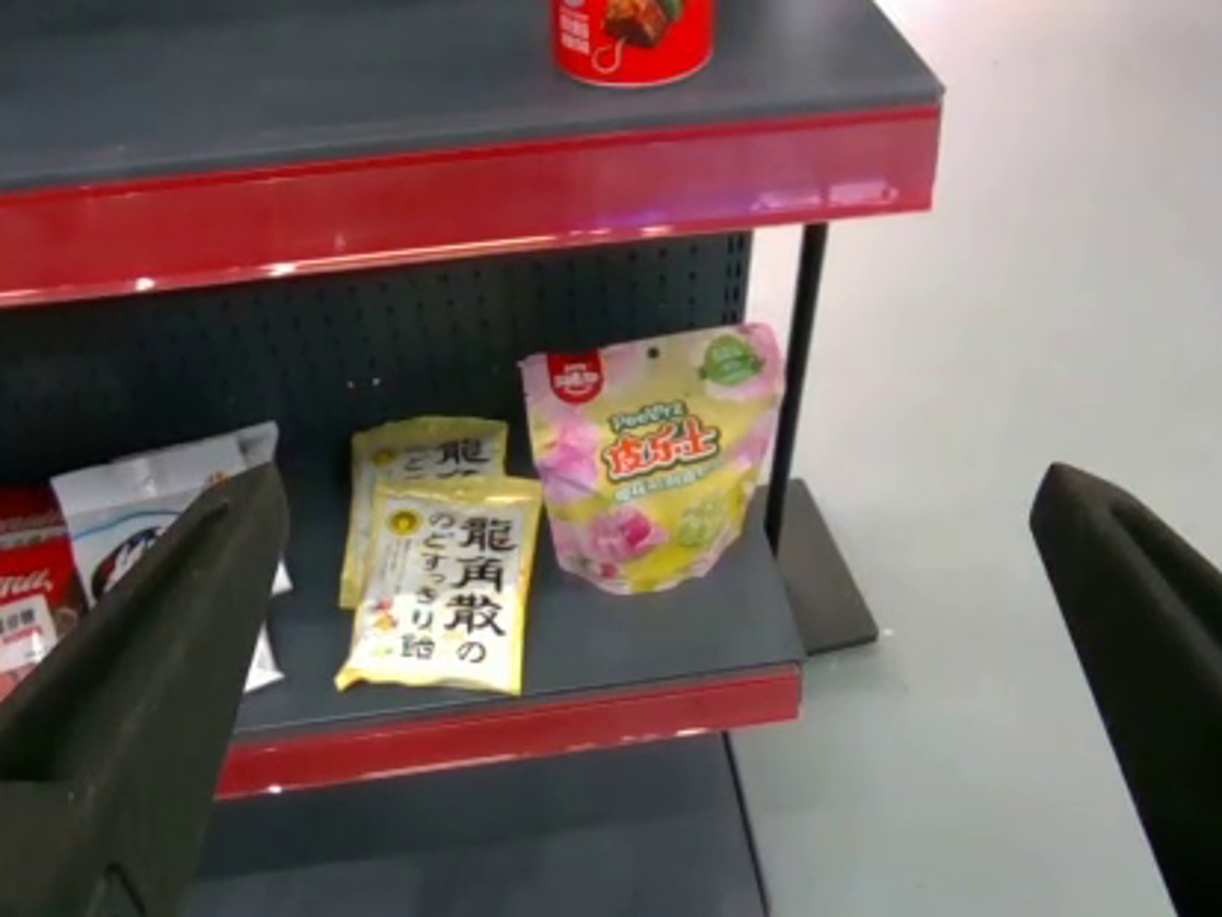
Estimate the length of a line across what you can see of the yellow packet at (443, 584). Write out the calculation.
Actual size ~ 12.1 cm
Edge pixels: (368, 576), (526, 594)
Apparent size = sqrt((526 - 368)**2 + (594 - 576)**2) = 159 px
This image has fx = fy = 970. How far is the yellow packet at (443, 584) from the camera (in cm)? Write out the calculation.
Depth = focal length * actual size / apparent size = 970 * 12.1 / 159 = 73.8 cm
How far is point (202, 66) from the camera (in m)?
0.420
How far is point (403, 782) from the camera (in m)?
1.088
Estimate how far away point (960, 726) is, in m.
1.236
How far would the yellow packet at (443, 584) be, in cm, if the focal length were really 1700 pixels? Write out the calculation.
Depth = focal length * actual size / apparent size = 1700 * 12.1 / 159 = 129.4 cm
